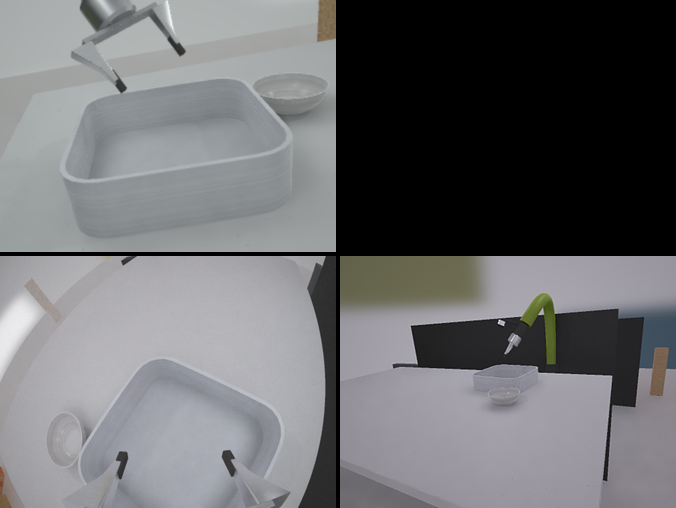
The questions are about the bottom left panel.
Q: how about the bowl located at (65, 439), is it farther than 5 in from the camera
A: yes
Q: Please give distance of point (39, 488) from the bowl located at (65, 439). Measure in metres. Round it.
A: 0.22 m
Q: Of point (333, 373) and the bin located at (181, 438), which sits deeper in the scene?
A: point (333, 373)
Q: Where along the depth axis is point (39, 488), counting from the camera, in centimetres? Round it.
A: 28 cm
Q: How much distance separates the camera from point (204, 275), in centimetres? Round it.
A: 53 cm
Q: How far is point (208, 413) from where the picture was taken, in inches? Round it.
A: 12 in
